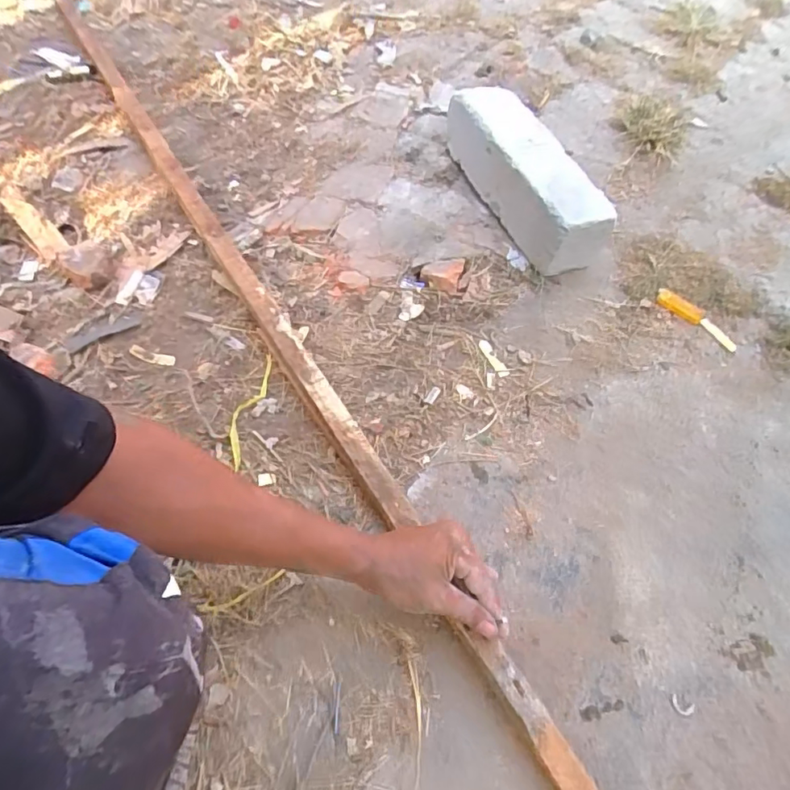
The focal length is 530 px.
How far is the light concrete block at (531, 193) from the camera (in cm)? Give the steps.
Endpoints: (452, 96), (592, 264)
Actual size ≈ 32.6 cm
Apparent size = √((592 - 452)² + (264 - 96)²) = 219 px
Distance from the camera = focal length · actual size / apparent size = 530 · 32.6 / 219 = 78.9 cm
